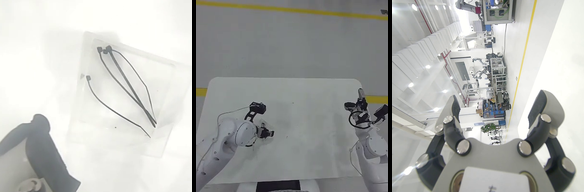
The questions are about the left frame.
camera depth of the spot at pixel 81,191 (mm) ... 238
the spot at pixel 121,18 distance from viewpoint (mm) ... 188
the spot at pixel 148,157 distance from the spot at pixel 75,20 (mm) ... 164
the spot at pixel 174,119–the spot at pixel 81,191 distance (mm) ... 152
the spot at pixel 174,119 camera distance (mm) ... 204
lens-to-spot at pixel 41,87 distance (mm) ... 210
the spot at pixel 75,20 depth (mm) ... 193
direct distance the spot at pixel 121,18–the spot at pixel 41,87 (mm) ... 102
